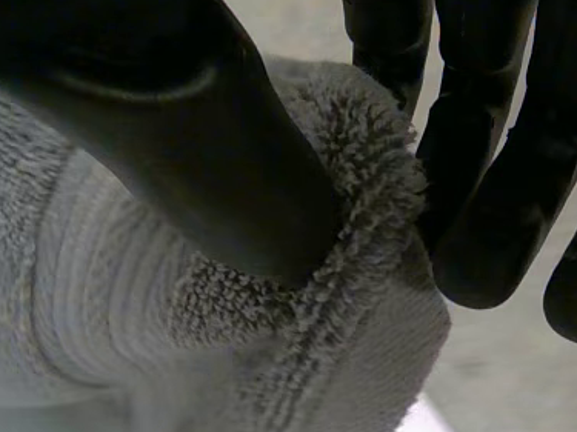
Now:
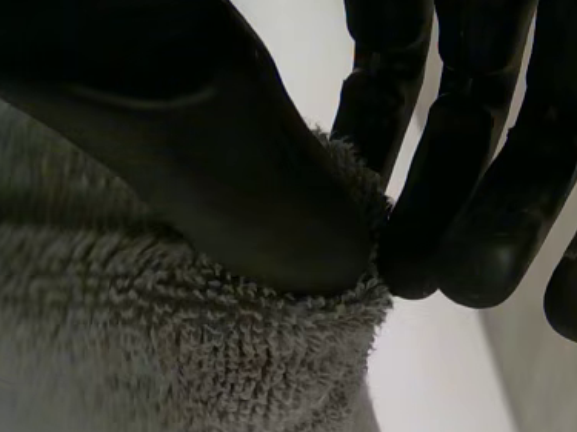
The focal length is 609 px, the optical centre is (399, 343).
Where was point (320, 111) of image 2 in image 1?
hidden
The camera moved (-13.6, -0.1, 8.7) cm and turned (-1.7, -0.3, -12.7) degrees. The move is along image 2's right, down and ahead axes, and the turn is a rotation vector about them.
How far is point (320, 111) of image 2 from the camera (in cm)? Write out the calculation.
In image 1: hidden, so can't triangulate
Depth ≈ 54.9 cm
